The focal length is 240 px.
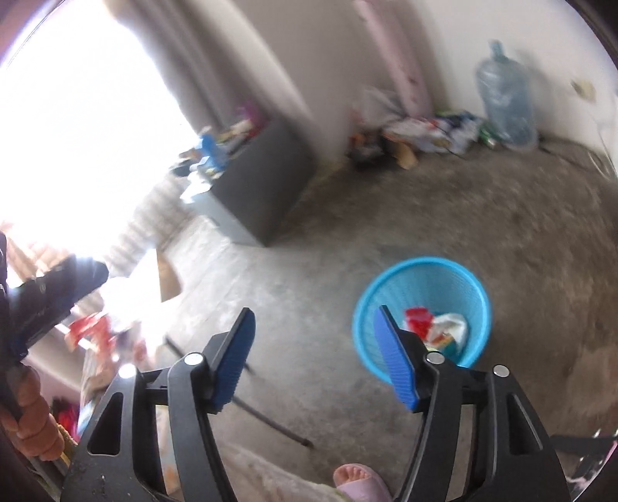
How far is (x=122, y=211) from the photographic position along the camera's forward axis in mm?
1692

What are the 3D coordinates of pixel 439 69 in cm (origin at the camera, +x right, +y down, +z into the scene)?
(64.5, -97.0, 83.0)

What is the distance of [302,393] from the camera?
2.043ft

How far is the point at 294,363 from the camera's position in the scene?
697 millimetres

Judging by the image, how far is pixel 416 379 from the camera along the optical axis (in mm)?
68

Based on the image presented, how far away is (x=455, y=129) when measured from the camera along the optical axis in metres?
0.841

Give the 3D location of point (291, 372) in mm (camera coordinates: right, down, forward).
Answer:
(-76, 367, 685)

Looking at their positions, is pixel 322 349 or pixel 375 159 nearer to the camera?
pixel 322 349

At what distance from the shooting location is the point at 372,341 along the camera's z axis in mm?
431

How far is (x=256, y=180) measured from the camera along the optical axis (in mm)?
1030

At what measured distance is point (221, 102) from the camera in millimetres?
1075

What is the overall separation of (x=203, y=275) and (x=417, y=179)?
1.253 m

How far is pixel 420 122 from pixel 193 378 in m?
1.237

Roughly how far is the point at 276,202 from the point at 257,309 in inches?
20.69

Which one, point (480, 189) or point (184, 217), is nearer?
point (480, 189)

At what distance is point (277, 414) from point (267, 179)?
0.974 metres

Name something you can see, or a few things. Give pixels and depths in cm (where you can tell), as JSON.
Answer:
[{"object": "thin dark rod", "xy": [269, 421]}, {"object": "pink slipper", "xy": [368, 492]}, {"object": "red wrapper", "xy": [419, 317], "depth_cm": 50.3}]

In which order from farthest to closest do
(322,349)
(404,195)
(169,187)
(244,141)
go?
1. (169,187)
2. (244,141)
3. (404,195)
4. (322,349)
